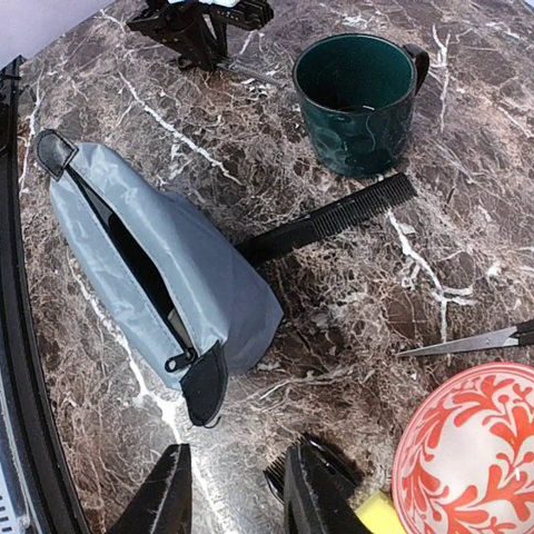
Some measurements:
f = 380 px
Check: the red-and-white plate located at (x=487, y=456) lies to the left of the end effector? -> No
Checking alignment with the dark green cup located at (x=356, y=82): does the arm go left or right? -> Right
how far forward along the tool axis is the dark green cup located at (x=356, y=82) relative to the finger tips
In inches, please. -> 10.2 in
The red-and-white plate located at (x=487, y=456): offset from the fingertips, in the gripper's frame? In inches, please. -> 6.3 in to the right; 4.0 in down; 2.1 in forward
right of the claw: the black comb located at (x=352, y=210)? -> Yes
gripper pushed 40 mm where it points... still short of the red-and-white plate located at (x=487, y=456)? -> Yes
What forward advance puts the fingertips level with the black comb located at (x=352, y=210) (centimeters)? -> 21.3 cm
